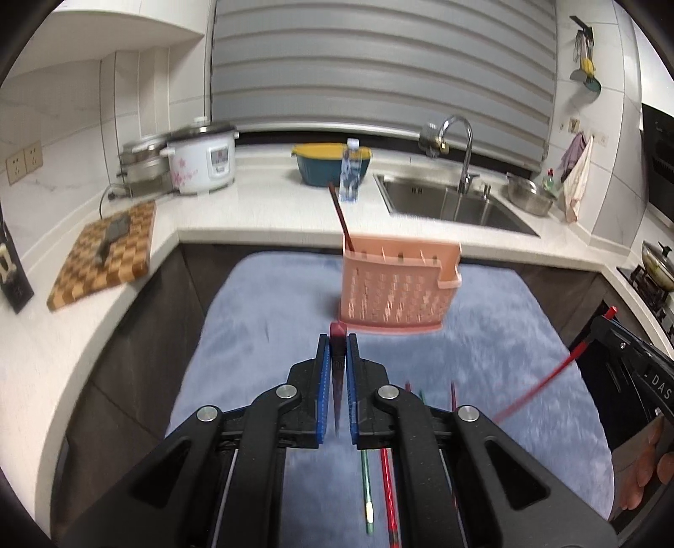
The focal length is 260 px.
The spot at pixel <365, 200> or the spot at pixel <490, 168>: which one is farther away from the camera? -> The spot at pixel <490, 168>.
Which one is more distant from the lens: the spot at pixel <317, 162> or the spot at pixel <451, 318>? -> The spot at pixel <317, 162>.
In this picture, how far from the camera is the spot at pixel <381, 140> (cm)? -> 104.0 centimetres.
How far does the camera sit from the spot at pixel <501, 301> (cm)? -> 48.1 centimetres.
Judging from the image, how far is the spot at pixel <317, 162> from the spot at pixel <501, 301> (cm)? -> 63.2 centimetres.
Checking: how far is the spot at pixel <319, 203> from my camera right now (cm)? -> 71.2 centimetres.
